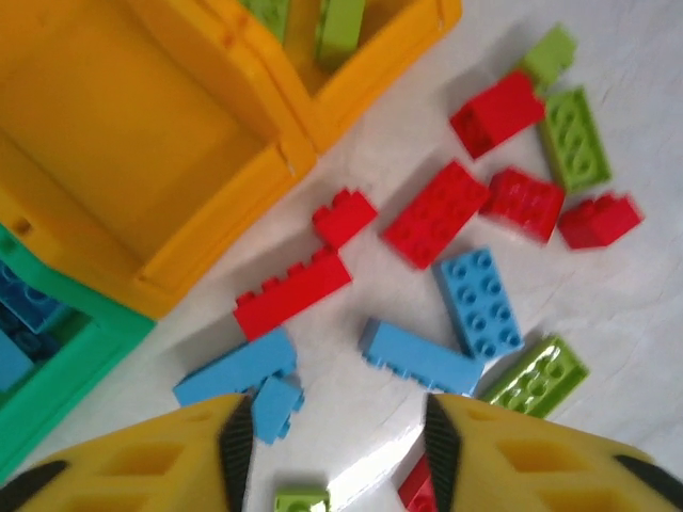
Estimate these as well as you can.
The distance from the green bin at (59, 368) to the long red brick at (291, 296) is 11.4 centimetres.
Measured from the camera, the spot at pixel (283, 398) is 21.6 centimetres away.
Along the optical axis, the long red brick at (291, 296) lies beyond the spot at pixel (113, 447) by 15.2 centimetres.
